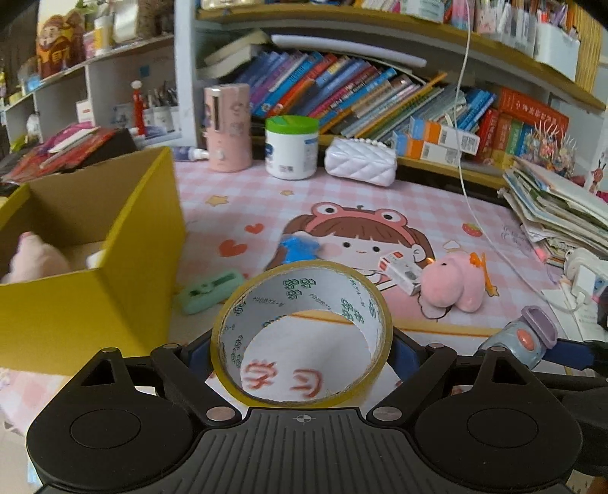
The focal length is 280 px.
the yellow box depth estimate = 0.156 m.
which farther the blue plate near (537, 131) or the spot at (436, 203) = Not found.
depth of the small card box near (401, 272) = 0.291 m.
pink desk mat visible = Yep.
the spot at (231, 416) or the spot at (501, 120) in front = The spot at (231, 416).
